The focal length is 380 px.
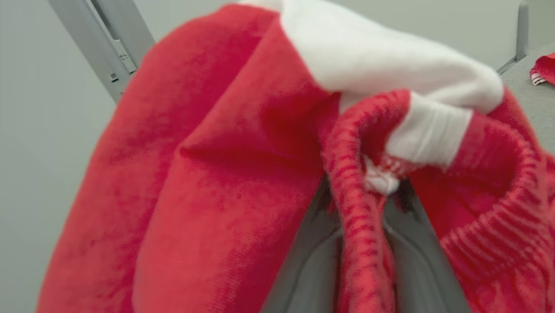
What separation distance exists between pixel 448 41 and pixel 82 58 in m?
0.723

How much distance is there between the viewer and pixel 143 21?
1.658 feet

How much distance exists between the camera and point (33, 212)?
53.1 cm

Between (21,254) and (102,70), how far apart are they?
26.1 centimetres

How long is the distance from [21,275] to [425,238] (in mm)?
619

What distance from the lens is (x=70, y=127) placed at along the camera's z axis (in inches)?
20.26

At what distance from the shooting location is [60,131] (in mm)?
509

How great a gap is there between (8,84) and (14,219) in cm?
17.1

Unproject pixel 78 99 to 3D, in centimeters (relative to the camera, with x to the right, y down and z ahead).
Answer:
(-24.0, -7.1, 50.6)

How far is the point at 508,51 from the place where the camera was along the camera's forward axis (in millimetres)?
972

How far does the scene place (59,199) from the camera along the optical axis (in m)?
0.541

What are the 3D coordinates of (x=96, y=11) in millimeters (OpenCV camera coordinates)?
(-211, -172, 478)

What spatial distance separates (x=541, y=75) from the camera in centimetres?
43.3

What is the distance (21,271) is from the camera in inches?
21.71

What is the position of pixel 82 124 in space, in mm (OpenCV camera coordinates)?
(-241, -41, 520)

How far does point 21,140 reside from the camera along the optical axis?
1.618ft
